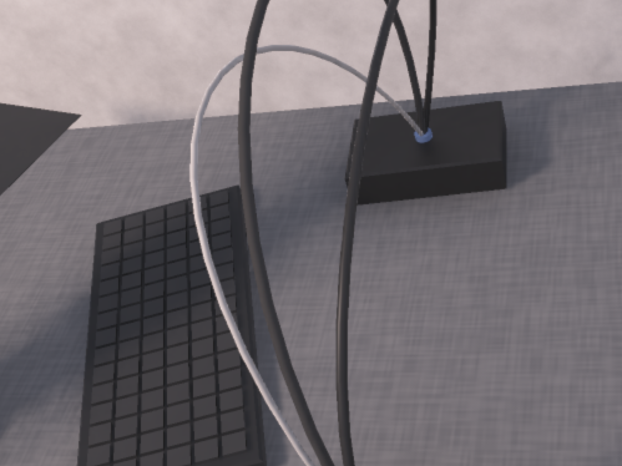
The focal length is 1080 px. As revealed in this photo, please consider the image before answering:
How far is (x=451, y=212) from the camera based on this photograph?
2.809 ft

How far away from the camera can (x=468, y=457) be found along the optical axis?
680mm

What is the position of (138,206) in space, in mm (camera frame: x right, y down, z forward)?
(-154, -24, 970)

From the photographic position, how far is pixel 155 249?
889 mm

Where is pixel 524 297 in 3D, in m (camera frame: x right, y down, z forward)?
(0.152, 0.046, 0.769)

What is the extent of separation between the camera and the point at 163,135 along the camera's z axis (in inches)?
41.19

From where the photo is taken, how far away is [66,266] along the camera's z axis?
3.057ft

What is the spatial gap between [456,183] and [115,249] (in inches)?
11.33

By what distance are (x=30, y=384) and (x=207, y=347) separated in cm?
15.0

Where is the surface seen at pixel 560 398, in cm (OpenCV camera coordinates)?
(16.1, 10.7, 69.5)

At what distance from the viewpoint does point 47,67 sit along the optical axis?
4.862 ft

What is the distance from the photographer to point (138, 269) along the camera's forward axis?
2.873 ft

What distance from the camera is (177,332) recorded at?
31.85 inches

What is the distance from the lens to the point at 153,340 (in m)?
0.809
